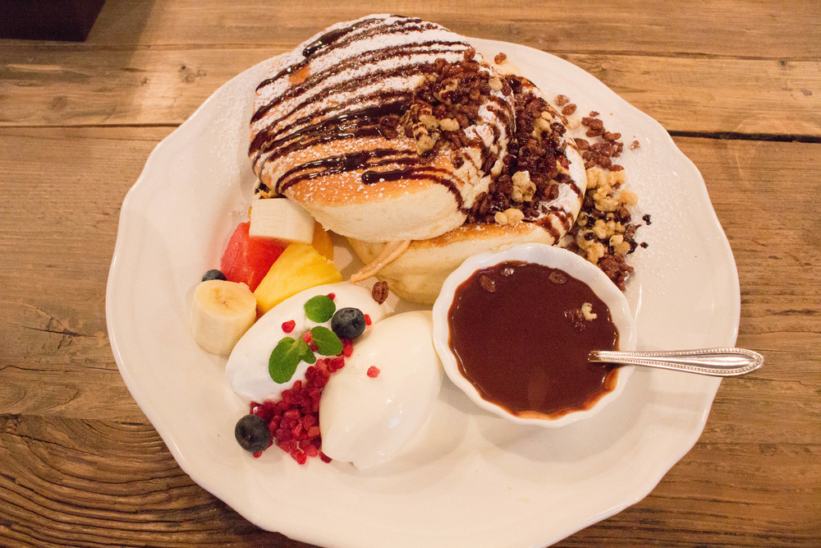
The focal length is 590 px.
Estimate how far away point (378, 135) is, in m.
0.257
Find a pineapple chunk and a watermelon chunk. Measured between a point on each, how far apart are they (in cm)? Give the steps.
Pineapple chunk: pixel (294, 275), depth ≈ 27.5 cm
Watermelon chunk: pixel (249, 256), depth ≈ 28.3 cm
Gap across the image ≈ 2.5 cm
Depth gap = 28.3 - 27.5 = 0.8 cm
Straight-line distance = sqrt(gap across the image^2 + depth gap^2) = sqrt(2.5^2 + 0.8^2) = 2.6 cm
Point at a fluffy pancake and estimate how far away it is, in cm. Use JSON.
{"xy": [377, 131], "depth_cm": 25.8}
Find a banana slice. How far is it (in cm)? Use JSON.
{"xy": [222, 315], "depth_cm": 25.4}
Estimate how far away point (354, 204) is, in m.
0.248
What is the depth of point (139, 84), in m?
0.364
